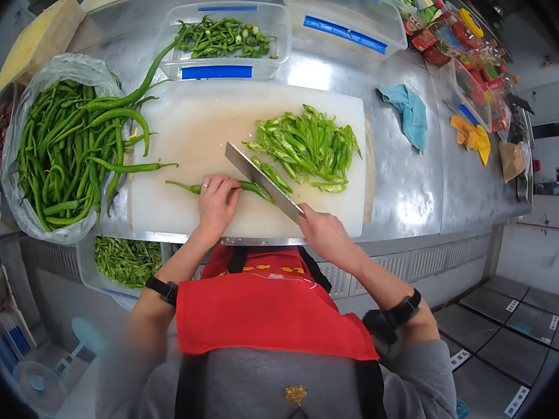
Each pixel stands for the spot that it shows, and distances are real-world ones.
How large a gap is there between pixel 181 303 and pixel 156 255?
56.4cm

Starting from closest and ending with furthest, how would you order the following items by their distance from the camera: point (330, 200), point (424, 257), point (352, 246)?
point (352, 246), point (330, 200), point (424, 257)

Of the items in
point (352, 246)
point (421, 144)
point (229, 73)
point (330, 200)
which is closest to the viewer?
point (352, 246)

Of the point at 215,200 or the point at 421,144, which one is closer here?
the point at 215,200

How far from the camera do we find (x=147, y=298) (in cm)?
27.2

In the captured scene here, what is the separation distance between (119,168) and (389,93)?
0.71m

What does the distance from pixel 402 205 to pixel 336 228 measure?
0.33 metres

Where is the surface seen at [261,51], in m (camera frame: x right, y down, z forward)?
(-0.043, -0.394, 0.430)

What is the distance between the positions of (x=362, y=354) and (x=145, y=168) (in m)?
0.48

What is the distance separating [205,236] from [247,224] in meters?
0.10

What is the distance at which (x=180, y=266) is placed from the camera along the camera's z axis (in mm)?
330

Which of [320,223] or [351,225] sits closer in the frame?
[320,223]

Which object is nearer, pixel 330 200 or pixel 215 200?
pixel 215 200

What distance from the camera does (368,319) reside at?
30.2 centimetres

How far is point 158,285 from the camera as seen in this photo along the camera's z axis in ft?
0.97

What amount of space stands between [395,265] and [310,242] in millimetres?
1563

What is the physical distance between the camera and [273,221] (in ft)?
1.49

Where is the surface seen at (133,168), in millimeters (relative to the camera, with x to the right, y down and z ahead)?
(-310, -82, 374)

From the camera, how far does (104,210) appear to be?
40.4cm

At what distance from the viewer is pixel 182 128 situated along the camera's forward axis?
0.41 metres

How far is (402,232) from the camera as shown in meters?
0.55

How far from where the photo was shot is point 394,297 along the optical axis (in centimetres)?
28.8

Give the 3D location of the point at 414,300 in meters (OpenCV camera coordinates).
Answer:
(0.222, 0.153, 0.280)
